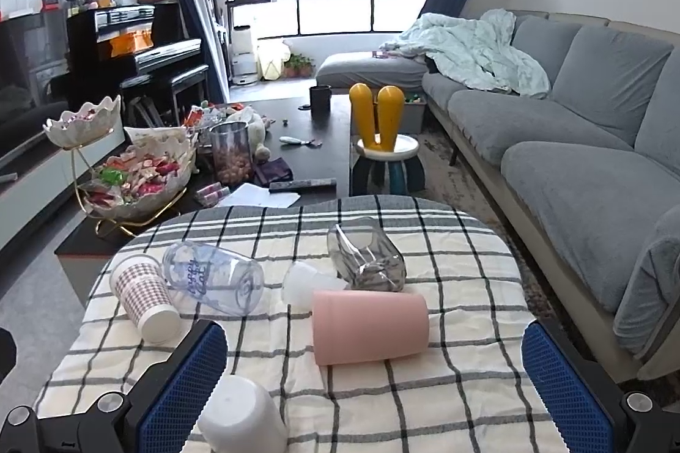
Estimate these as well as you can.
<question>Panning a tight window horizontally from the white cup at x=241, y=424 toward the pink cup at x=353, y=325: is that a pan to the left or right?</question>
<answer>Right</answer>
<question>If someone meant to list the pink cup at x=353, y=325 and the white cup at x=241, y=424 from left to right but mistakenly went right to left, which would they name first, the pink cup at x=353, y=325 or the white cup at x=241, y=424?</question>
<answer>The pink cup</answer>
